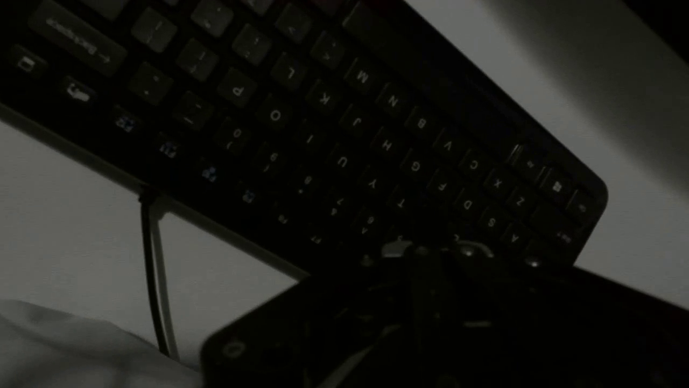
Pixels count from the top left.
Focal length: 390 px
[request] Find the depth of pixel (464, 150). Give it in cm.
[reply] Around 20.8 centimetres.
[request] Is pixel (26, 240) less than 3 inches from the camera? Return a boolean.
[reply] false
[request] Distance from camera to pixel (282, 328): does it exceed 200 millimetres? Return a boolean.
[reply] false
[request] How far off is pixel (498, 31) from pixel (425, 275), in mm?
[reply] It's about 168 millimetres.
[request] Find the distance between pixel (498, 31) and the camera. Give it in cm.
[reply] It's about 21.7 centimetres away.
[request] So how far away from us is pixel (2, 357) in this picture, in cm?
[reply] Approximately 15.8 centimetres.
